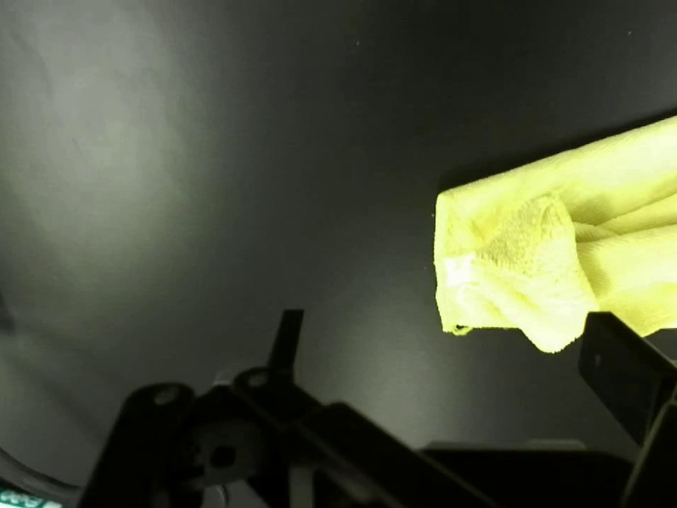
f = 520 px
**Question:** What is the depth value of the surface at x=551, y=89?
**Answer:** Roughly 273 mm

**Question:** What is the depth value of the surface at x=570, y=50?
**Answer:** Roughly 265 mm

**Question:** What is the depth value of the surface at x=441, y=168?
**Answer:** Roughly 298 mm

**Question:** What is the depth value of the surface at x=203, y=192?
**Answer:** Roughly 325 mm

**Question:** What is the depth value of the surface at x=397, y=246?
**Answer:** Roughly 320 mm

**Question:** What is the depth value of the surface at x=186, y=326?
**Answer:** Roughly 366 mm

